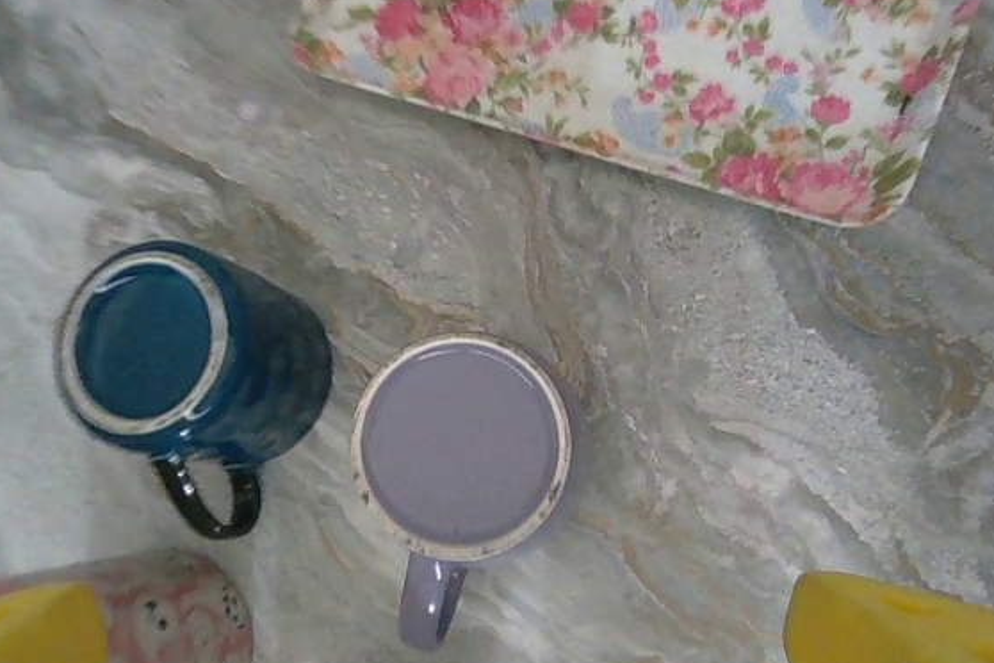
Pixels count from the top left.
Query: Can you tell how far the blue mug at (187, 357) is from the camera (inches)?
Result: 10.0 inches
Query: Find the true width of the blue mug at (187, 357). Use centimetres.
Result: 11.0 centimetres
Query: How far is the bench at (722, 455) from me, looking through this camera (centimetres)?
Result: 29.0 centimetres
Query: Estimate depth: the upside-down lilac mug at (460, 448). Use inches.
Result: 9.0 inches
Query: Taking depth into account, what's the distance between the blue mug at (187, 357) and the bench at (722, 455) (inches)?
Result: 8.6 inches
